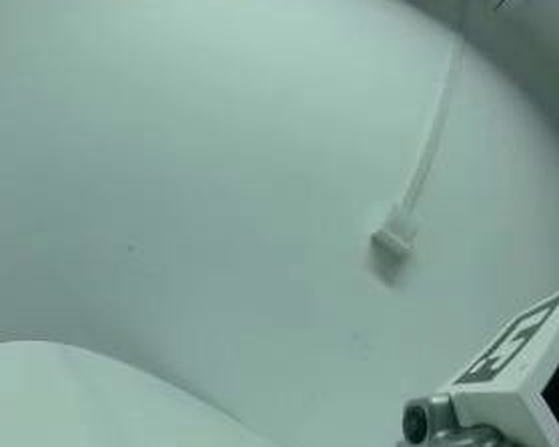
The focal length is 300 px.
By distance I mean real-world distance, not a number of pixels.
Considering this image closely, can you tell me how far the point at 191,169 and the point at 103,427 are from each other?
23.86 inches

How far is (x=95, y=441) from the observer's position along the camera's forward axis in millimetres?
213

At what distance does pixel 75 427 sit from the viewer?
21.1 cm

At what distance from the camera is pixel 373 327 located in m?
0.72

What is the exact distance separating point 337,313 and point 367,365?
144 mm

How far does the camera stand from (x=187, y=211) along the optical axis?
70.1 cm

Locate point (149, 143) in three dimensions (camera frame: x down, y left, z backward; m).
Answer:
(-0.214, 0.301, -0.732)

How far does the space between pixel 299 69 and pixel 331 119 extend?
165 millimetres

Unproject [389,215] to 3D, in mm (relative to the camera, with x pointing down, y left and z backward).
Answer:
(-25, -249, -752)

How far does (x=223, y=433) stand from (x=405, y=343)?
1.604 feet

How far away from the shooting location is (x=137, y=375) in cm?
47.5

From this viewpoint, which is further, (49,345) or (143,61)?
(143,61)

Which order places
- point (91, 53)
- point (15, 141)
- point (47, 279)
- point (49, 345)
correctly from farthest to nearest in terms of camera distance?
point (91, 53)
point (15, 141)
point (47, 279)
point (49, 345)

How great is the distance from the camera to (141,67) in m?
0.79

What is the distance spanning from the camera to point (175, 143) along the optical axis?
74.3cm

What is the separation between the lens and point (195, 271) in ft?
2.19

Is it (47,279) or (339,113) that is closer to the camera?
(47,279)

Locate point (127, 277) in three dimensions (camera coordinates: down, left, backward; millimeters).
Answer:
(111, 340, -630)

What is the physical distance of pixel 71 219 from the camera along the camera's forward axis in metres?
0.64

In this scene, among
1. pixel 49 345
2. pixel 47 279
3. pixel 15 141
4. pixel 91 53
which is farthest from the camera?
pixel 91 53

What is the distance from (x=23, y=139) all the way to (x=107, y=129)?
26.0cm

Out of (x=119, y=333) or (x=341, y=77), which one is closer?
(x=119, y=333)

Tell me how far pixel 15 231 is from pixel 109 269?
0.991 ft
